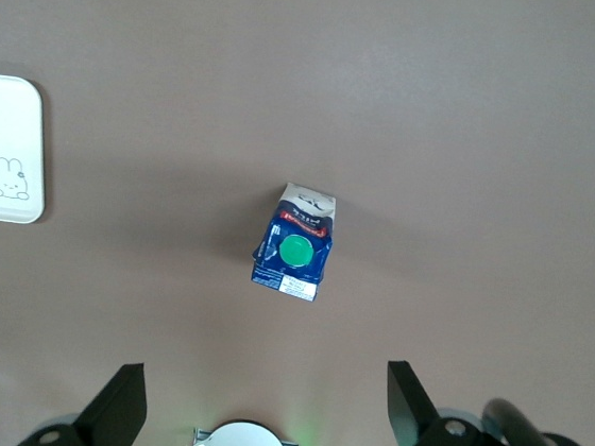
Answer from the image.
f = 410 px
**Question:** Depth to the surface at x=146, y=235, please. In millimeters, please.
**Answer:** 648 mm

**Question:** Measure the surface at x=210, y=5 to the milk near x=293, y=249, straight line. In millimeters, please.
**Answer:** 370 mm

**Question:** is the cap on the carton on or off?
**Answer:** the cap is on, so the carton looks closed.

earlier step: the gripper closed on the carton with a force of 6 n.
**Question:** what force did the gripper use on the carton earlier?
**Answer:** it closed on the carton with a force of 6 n.

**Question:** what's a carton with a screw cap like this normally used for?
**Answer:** it's normally used for holding and pouring a drink like milk.

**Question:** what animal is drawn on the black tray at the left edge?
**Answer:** the tray is white, not black; it has a bunny-like drawing.

